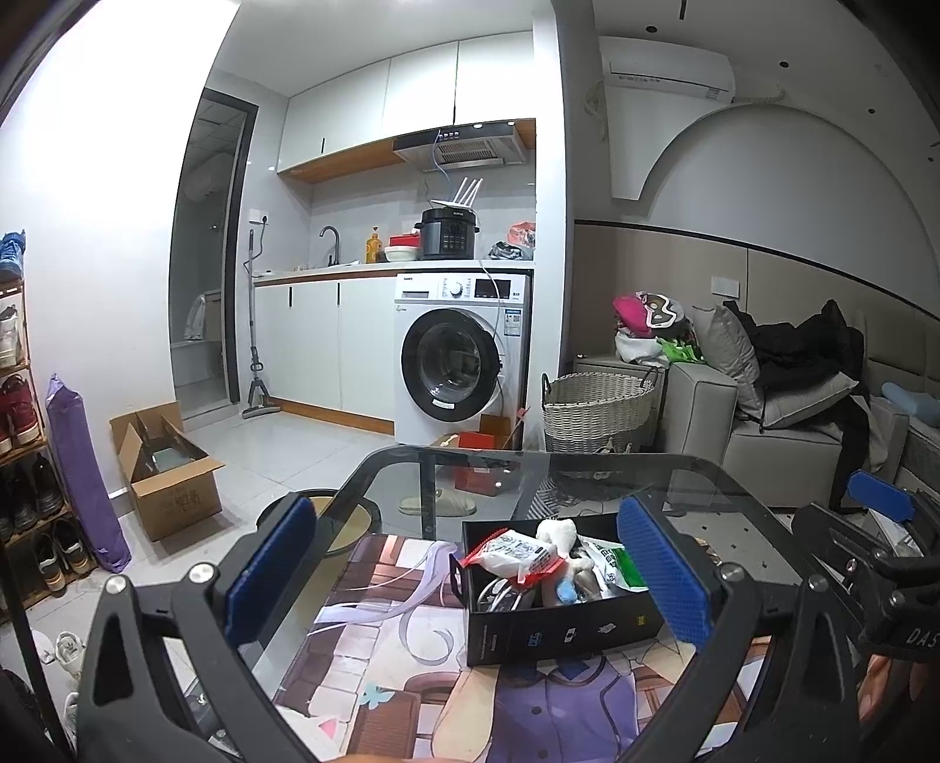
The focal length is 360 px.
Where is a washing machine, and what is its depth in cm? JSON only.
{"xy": [462, 358], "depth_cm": 155.9}
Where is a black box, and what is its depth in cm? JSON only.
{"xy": [564, 631], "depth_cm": 22.1}
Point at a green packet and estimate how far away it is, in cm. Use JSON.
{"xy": [620, 567], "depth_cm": 26.5}
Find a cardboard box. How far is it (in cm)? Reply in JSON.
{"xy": [168, 470], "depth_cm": 82.0}
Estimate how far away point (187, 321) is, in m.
1.749
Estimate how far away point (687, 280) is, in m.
1.607
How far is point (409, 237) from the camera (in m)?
1.857
